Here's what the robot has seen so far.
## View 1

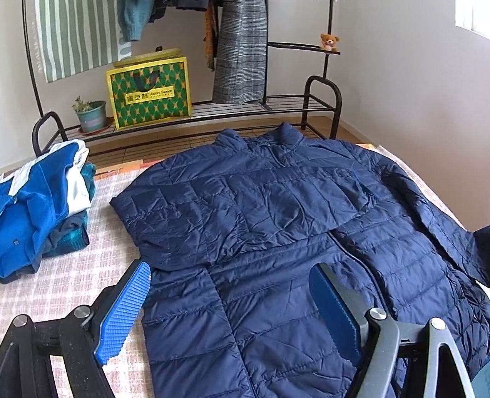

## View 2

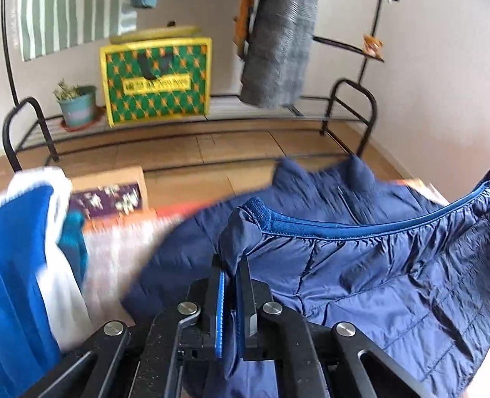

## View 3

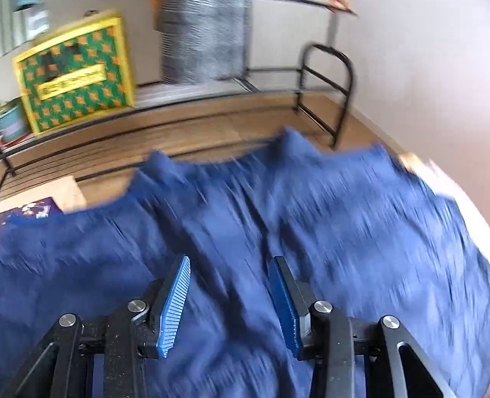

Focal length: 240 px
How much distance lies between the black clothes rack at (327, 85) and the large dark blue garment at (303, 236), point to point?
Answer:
roughly 0.792 m
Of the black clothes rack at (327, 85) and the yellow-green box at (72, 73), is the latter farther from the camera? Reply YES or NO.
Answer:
NO
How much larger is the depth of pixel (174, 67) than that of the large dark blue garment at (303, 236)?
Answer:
roughly 0.250 m
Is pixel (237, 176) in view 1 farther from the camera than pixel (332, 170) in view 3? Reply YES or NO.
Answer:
YES
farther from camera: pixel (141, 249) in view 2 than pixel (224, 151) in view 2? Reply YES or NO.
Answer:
NO
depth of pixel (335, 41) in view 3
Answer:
roughly 1.077 m
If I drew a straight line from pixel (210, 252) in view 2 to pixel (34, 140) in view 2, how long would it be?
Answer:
roughly 0.929 m
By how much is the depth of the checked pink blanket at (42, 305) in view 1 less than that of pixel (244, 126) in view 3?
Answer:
0.700 m
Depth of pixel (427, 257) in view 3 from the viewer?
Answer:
roughly 0.202 m
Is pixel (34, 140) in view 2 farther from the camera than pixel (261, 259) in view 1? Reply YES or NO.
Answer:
YES
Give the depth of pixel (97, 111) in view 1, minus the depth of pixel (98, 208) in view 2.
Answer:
0.350 m
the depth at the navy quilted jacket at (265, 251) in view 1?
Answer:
roughly 0.341 m
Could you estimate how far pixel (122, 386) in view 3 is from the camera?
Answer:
roughly 0.040 m
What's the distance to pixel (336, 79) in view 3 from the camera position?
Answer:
roughly 1.195 m
